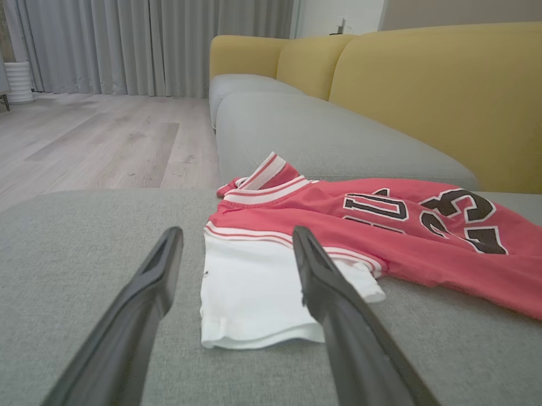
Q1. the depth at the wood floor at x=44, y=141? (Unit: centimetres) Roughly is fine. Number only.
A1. 147

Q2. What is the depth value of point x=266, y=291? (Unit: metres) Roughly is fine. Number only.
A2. 0.20

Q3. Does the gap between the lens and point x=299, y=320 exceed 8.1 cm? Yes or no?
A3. yes

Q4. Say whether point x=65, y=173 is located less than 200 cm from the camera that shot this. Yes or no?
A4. yes

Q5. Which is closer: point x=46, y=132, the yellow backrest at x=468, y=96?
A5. yellow backrest at x=468, y=96

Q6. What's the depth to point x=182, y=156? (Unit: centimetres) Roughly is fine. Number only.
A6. 150

